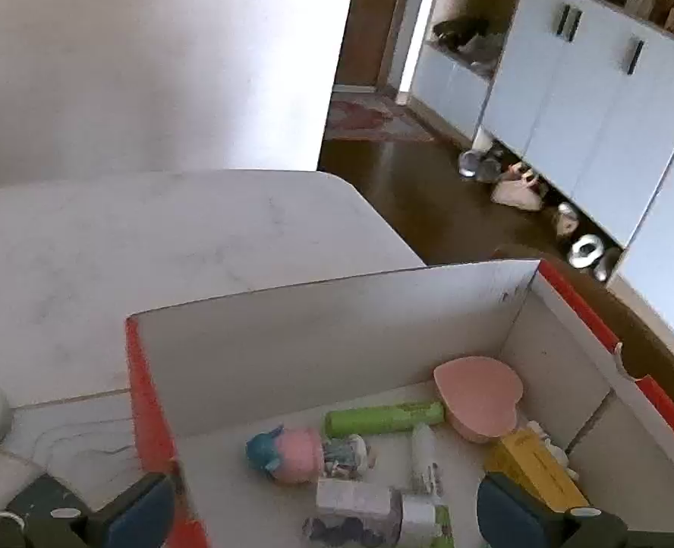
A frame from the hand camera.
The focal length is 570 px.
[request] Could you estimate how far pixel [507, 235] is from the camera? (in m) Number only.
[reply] 2.052
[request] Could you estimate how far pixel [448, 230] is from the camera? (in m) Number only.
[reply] 1.996
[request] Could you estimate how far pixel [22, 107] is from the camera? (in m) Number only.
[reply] 0.969
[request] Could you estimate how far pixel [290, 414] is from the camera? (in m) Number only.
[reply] 0.365
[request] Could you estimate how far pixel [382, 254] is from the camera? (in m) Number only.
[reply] 0.540
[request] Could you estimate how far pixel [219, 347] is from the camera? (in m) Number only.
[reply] 0.309
